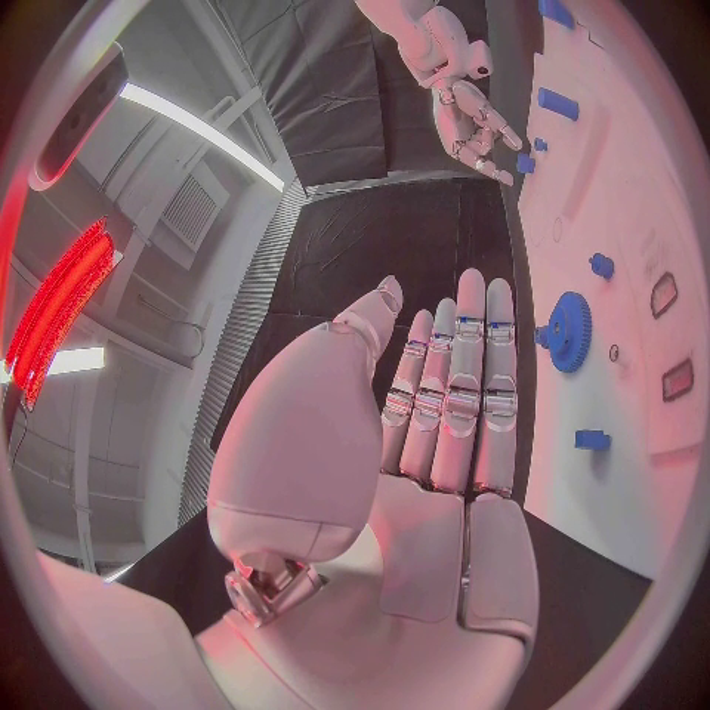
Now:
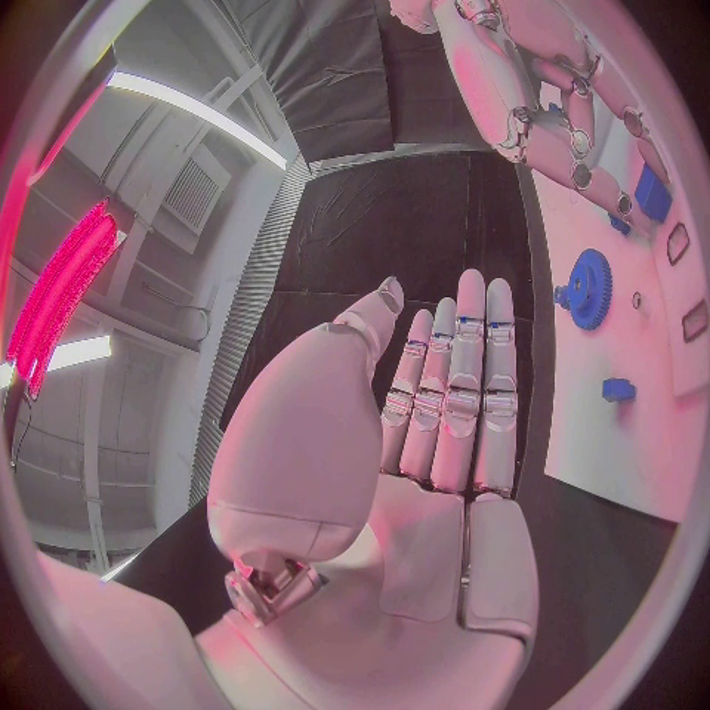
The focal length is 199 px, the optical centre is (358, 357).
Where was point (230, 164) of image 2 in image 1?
[228, 183]
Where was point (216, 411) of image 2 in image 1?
[208, 430]
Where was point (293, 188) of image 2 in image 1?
[290, 210]
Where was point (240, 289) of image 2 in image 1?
[234, 308]
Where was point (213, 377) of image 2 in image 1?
[206, 396]
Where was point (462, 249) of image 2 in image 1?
[451, 276]
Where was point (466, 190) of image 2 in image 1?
[457, 217]
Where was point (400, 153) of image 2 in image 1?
[393, 180]
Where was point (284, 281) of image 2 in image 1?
[278, 303]
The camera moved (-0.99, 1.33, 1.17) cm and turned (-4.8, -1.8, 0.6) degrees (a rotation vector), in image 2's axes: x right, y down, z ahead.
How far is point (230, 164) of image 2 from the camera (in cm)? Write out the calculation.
Same point in image 1: (228, 183)
Lens distortion: too large to triangulate
Depth by eye ~ 155.2 cm
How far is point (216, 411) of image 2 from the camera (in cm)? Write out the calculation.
Same point in image 1: (208, 430)
Lens distortion: too large to triangulate
Depth by eye ~ 110.1 cm
